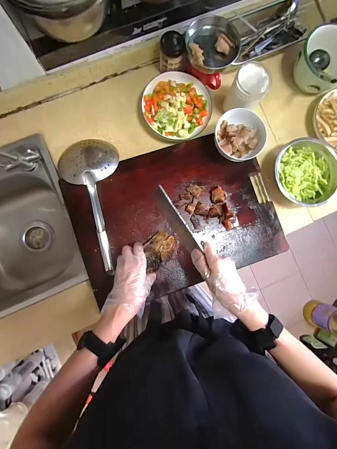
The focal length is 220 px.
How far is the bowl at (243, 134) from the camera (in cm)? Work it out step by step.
Edge pixels: (240, 108), (240, 162)
True span ≈ 13.3 cm
Apparent span = 162 - 108 = 54 px
Distance = focal length * true span / apparent span = 220 * 13.3 / 54 = 54.2 cm
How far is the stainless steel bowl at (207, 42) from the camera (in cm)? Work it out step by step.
Edge pixels: (212, 14), (212, 73)
True span ≈ 14.2 cm
Apparent span = 73 - 14 = 59 px
Distance = focal length * true span / apparent span = 220 * 14.2 / 59 = 52.9 cm
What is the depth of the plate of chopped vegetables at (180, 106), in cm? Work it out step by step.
Edge pixels: (140, 106), (212, 106)
True span ≈ 18.4 cm
Apparent span = 212 - 140 = 72 px
Distance = focal length * true span / apparent span = 220 * 18.4 / 72 = 56.2 cm
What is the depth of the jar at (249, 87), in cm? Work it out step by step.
Edge pixels: (251, 62), (230, 109)
True span ≈ 12.9 cm
Apparent span = sqrt((251 - 230)^2 + (109 - 62)^2) = 51 px
Distance = focal length * true span / apparent span = 220 * 12.9 / 51 = 55.6 cm
